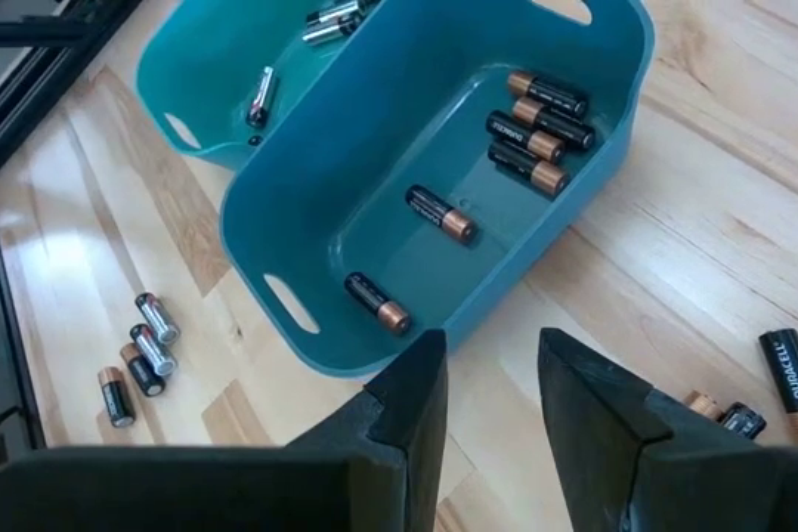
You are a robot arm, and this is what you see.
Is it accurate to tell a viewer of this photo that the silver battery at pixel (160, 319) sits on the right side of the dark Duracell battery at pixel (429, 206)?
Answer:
no
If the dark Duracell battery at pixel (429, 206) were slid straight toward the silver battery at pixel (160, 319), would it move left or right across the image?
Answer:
left
